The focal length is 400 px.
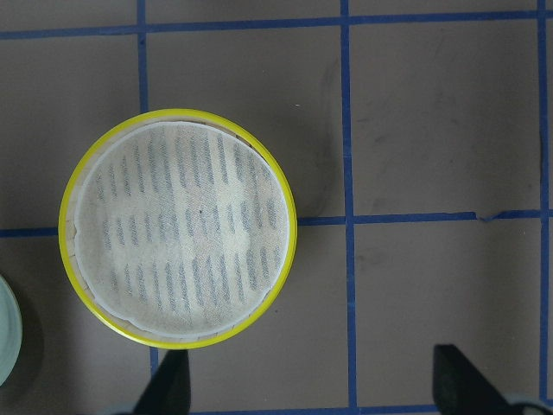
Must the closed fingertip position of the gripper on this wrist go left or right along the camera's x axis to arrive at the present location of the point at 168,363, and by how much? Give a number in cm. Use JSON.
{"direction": "left", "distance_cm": 4.9}

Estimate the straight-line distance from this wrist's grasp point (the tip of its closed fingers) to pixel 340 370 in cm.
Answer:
36.8

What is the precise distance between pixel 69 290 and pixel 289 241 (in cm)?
30.6

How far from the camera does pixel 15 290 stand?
491mm

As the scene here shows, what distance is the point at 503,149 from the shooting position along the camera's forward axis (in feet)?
1.572

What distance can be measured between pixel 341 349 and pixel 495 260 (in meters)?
0.217

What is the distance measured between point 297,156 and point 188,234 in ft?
0.538

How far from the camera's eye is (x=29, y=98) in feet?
1.575

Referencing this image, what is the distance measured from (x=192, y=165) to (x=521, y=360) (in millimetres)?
460

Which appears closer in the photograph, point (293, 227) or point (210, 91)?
point (293, 227)

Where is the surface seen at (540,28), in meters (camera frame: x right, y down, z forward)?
(0.309, -0.211, 0.472)

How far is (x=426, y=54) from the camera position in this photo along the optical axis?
0.474 m

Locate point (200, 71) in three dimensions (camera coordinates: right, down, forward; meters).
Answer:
(-0.098, -0.160, 0.477)

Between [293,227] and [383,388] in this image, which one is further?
[383,388]

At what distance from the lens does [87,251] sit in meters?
0.386

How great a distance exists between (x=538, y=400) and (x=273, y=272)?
0.386 meters

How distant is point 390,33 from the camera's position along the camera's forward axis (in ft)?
1.553

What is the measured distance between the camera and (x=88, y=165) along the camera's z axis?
37.2cm

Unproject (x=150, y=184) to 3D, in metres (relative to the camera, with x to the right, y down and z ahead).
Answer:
(-0.130, -0.020, 0.397)

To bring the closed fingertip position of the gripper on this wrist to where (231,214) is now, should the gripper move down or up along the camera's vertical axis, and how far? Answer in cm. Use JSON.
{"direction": "up", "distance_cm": 5.0}

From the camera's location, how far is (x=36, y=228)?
1.599ft

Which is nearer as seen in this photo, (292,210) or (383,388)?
(292,210)

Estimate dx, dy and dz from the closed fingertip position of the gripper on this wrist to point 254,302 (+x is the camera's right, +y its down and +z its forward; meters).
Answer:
(-0.038, 0.036, 0.236)

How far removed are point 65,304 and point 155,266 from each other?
17.7 centimetres

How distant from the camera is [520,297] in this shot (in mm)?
487
